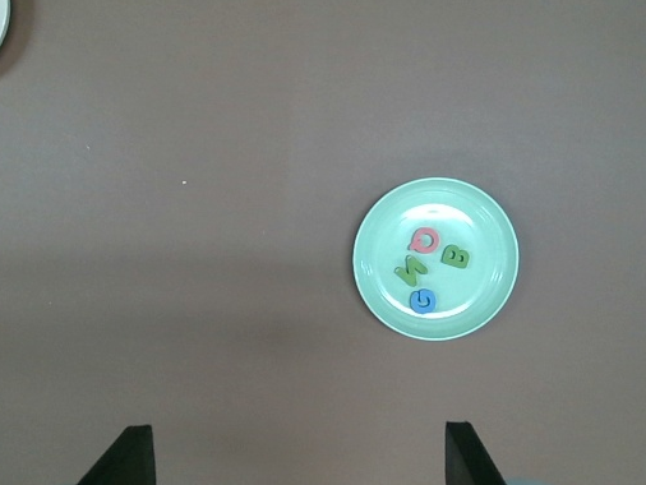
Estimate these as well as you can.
Operator: Say the depth of the point at (439, 409).
Robot: The distance between the lens and the point at (439, 409) is 63.0 centimetres.
Operator: Give me the range from the camera to the point at (609, 389).
Robot: By my estimate, the point at (609, 389) is 61.0 centimetres from the camera.
Operator: How far is the point at (488, 276) from where the picture was taken?
Robot: Looking through the camera, the point at (488, 276) is about 60.5 centimetres away.
Operator: Distance of the point at (390, 338) from the lens?
Robot: The point at (390, 338) has a depth from the camera of 62.8 centimetres.
